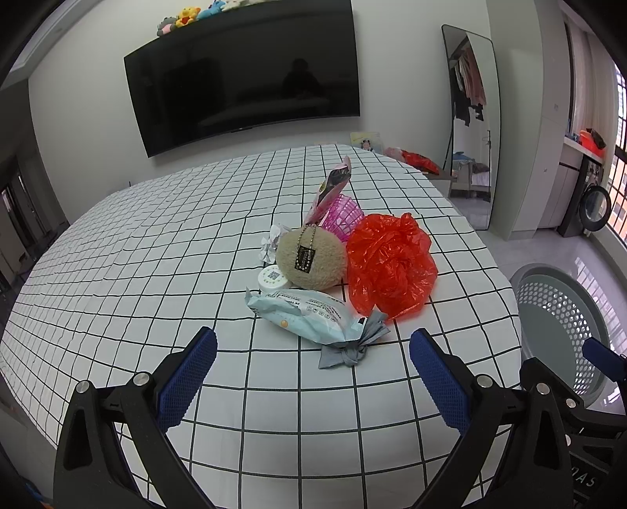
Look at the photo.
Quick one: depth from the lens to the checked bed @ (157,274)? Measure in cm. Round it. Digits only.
31
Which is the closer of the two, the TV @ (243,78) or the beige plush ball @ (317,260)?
beige plush ball
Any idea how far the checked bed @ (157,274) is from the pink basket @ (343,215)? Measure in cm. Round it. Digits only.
28
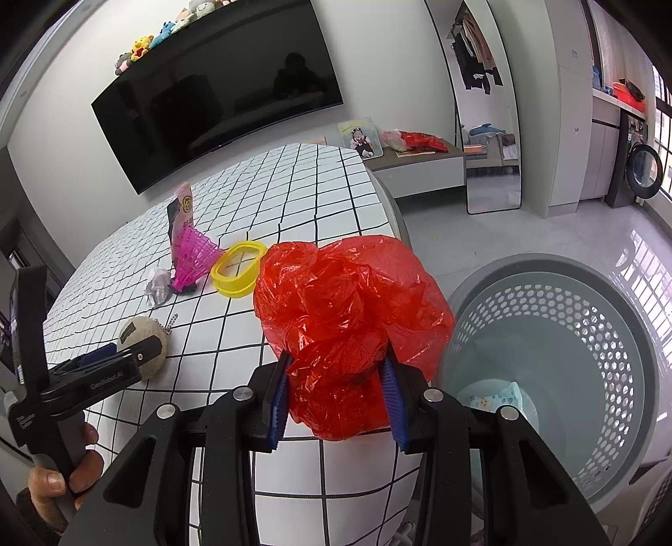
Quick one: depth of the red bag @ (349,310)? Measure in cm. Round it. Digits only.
10
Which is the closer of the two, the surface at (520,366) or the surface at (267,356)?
surface at (267,356)
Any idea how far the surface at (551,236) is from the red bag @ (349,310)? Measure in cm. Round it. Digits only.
160
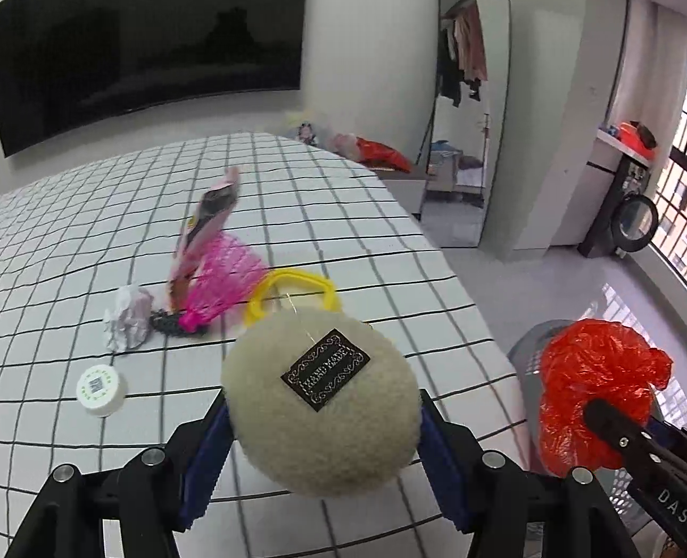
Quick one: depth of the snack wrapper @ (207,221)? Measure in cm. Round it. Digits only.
20
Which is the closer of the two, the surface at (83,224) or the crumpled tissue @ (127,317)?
crumpled tissue @ (127,317)
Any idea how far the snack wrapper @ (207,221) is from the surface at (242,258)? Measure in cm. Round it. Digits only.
4
